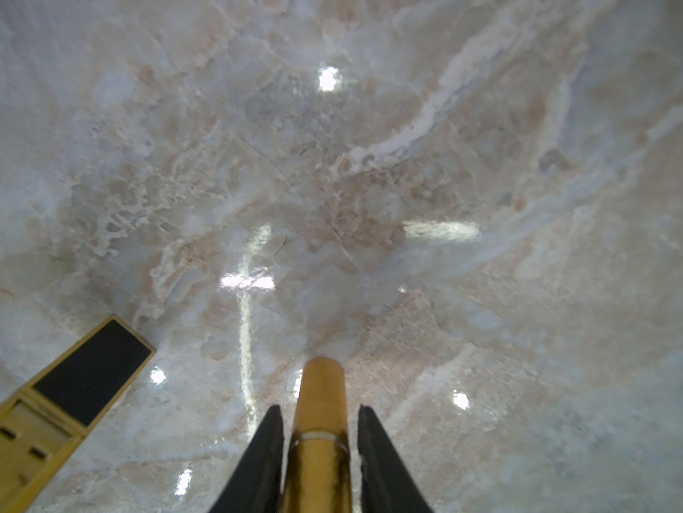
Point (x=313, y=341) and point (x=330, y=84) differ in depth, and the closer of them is point (x=330, y=84).
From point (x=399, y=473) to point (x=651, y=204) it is 111 mm.
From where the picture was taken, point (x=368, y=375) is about 122 mm away.
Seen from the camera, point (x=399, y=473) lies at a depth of 67 mm.
